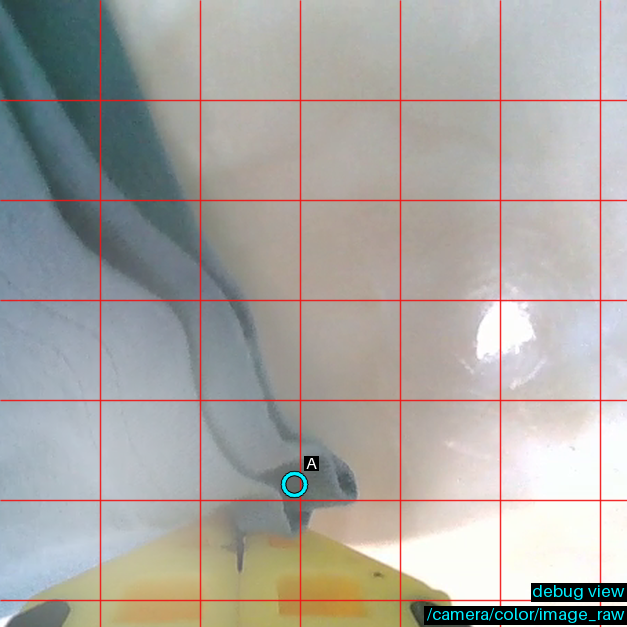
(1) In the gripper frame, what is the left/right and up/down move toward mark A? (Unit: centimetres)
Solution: 0.8 right, 1.5 up
